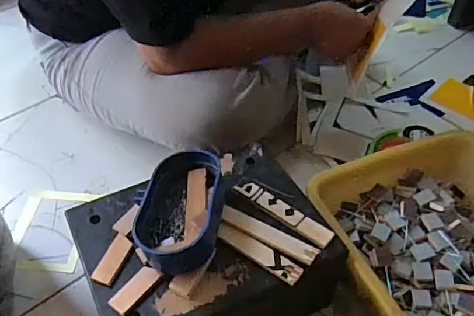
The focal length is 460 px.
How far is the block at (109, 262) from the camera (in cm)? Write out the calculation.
Endpoints: (127, 238), (98, 282)
Physical size ≈ 5.9 cm
Apparent size = √((127 − 98)² + (282 − 238)²) = 53 px
Distance = focal length × physical size ÷ apparent size = 460 × 5.9 ÷ 53 = 51.2 cm
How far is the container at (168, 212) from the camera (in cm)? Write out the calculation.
Endpoints: (191, 150), (165, 274)
Physical size ≈ 14.4 cm
Apparent size = √((191 − 165)² + (274 − 150)²) = 127 px
Distance = focal length × physical size ÷ apparent size = 460 × 14.4 ÷ 127 = 52.2 cm
